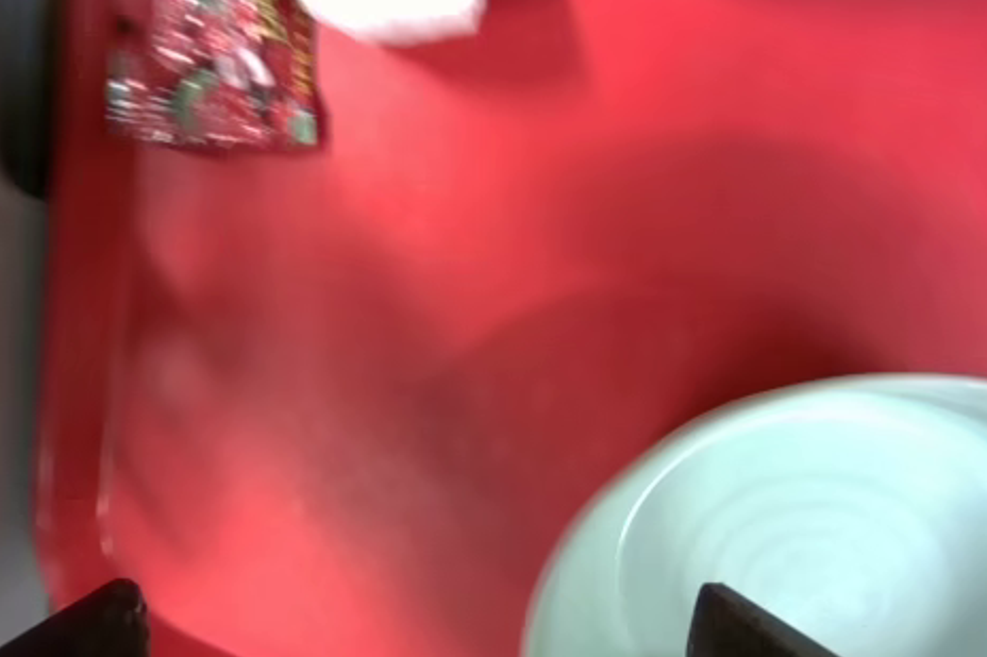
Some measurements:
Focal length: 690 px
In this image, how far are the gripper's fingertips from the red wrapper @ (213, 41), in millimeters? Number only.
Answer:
139
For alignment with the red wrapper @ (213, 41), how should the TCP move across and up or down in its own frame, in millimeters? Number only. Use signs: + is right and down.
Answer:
(-49, -73)
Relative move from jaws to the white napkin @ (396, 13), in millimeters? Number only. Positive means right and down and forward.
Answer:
(-4, -77, +71)
